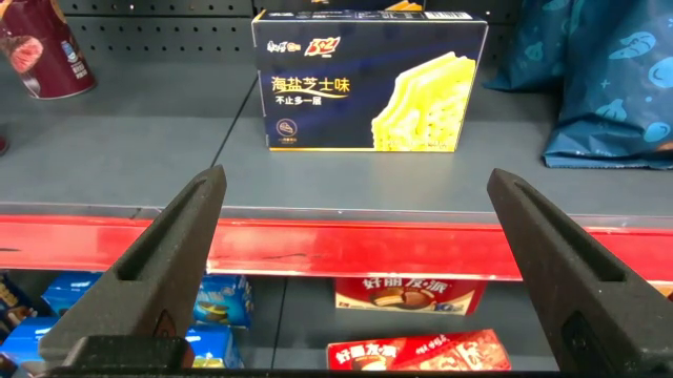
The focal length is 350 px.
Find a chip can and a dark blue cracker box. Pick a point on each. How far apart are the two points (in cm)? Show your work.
Chip can: at (47, 53), depth ≈ 36.1 cm
Dark blue cracker box: at (368, 82), depth ≈ 26.6 cm
Offset across the image ≈ 33.5 cm
Depth offset = 36.1 − 26.6 = 9.5 cm
Distance = √(offset across the image² + depth offset²) = √(33.5² + 9.5²) = 34.8 cm
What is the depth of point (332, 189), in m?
0.260
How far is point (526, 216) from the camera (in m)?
0.101
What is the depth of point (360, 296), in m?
0.620
